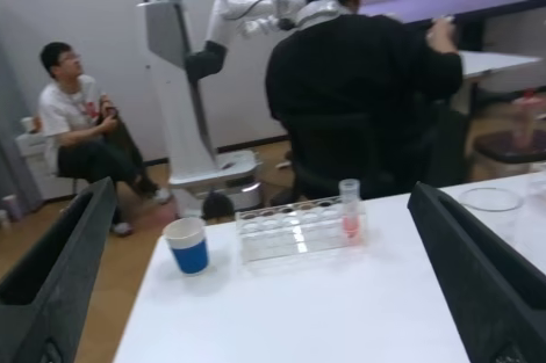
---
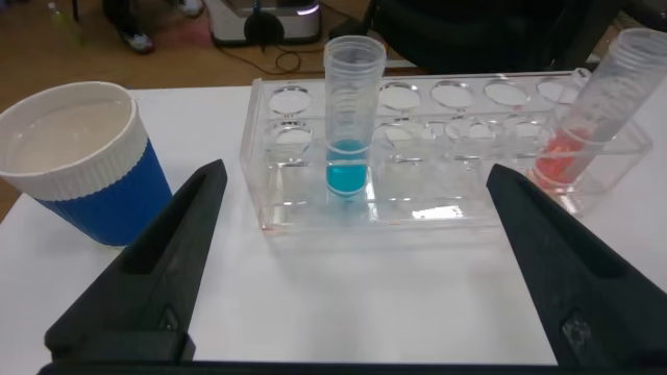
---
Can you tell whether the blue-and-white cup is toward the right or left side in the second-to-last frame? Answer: left
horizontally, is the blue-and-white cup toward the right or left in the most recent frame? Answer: left
